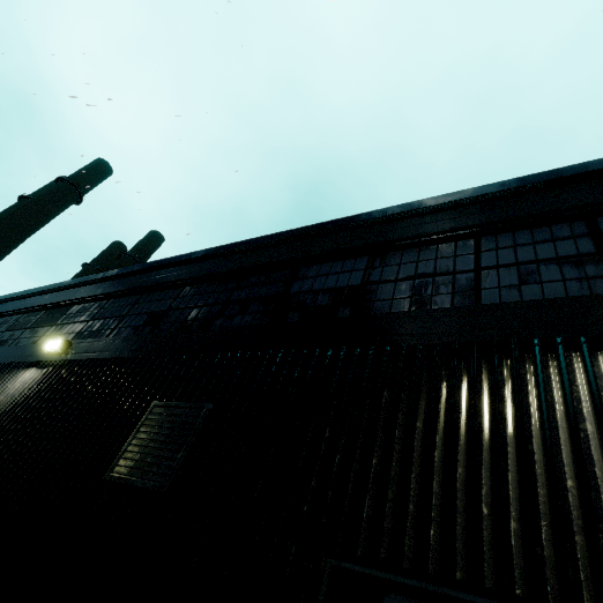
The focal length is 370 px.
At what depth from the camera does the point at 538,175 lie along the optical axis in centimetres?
475

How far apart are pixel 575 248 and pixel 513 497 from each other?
2908 mm

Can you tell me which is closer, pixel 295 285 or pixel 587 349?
pixel 587 349

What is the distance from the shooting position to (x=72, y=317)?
8.80m

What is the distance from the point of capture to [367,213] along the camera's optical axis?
5.90m

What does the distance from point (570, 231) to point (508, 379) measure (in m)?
2.30

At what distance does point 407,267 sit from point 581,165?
2382 mm

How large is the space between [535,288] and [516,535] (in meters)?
2.49

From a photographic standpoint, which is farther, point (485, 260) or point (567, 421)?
point (485, 260)

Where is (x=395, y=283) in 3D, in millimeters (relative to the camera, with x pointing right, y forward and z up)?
(1229, 4791, 229)

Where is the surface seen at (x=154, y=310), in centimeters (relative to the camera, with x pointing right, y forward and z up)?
(-284, 722, -18)

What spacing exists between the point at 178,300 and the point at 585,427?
635 centimetres

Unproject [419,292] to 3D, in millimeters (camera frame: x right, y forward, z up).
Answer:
(1443, 4468, 102)

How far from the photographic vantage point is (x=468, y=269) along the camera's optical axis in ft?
14.5

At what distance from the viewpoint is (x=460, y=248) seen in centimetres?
477

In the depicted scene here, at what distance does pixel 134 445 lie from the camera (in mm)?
4282

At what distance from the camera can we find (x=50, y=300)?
392 inches

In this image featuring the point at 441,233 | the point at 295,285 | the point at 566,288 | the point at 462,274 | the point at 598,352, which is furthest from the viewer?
the point at 295,285

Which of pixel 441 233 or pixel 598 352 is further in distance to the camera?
pixel 441 233

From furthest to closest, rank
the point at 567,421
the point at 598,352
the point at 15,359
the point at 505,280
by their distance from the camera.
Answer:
the point at 15,359 > the point at 505,280 > the point at 598,352 > the point at 567,421

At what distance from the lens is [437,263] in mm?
4740

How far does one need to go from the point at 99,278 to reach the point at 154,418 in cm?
609

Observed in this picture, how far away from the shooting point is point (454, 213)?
17.0 ft
